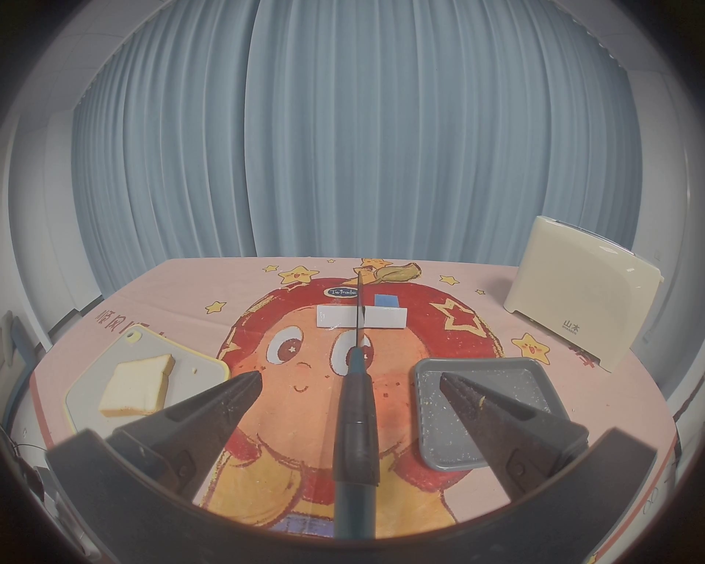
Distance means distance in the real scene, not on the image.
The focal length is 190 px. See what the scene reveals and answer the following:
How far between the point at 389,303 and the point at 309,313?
125mm

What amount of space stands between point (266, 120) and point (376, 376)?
43.22 inches

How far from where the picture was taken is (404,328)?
24.5 cm

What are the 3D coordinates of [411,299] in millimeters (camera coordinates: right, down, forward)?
(95, 28, 306)

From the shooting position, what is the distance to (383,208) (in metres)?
0.867

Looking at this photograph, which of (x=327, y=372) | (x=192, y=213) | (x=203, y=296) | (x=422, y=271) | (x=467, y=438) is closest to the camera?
(x=467, y=438)

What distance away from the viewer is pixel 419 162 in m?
0.743

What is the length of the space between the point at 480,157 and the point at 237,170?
47.52 inches

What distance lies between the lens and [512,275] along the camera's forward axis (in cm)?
38.8

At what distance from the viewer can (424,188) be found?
80.8 centimetres

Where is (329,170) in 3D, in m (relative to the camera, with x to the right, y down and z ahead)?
(-0.110, -0.517, 0.803)

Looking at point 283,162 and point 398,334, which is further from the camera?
point 283,162

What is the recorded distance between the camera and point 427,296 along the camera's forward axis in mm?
315

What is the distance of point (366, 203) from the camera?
866 millimetres

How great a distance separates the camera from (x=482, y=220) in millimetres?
856

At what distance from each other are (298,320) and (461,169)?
94.7cm
